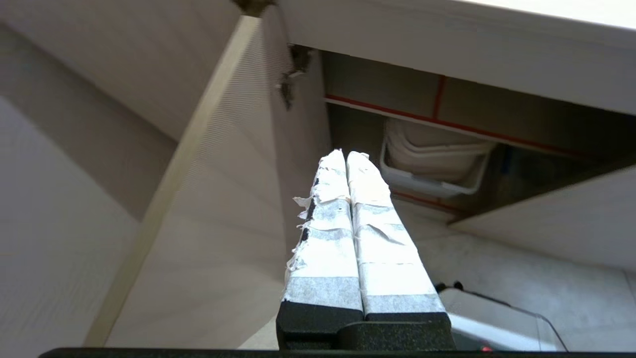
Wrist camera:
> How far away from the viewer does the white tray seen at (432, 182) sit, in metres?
0.838 metres.
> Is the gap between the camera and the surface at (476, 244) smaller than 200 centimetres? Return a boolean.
True
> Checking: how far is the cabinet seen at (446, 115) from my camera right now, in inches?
24.6 inches.
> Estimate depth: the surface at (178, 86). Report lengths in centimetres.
49.5 centimetres.
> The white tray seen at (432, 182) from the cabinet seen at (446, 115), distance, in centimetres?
25.4 centimetres.
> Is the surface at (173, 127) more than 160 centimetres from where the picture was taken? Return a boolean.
False
